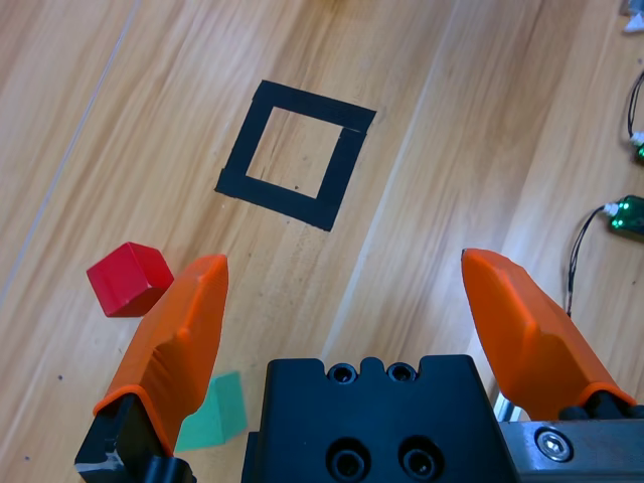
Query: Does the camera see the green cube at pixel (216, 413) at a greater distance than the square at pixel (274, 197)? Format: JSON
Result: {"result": false}
